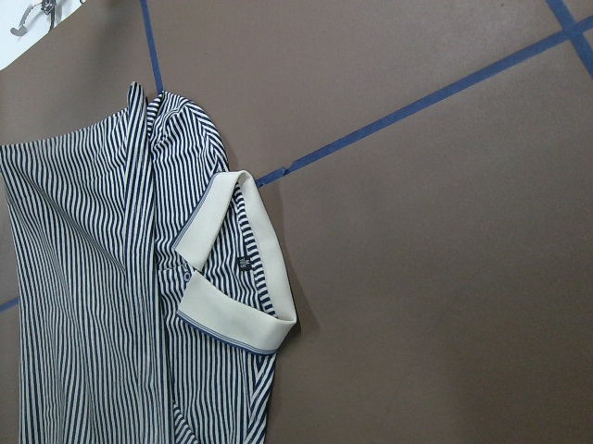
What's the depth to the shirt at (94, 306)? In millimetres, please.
About 508 mm.
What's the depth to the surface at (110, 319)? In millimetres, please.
About 492 mm.
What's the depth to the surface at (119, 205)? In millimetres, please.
About 522 mm.
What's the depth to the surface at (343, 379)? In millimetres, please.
About 362 mm.
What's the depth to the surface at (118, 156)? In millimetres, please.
About 537 mm.
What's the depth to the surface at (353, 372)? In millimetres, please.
About 359 mm.
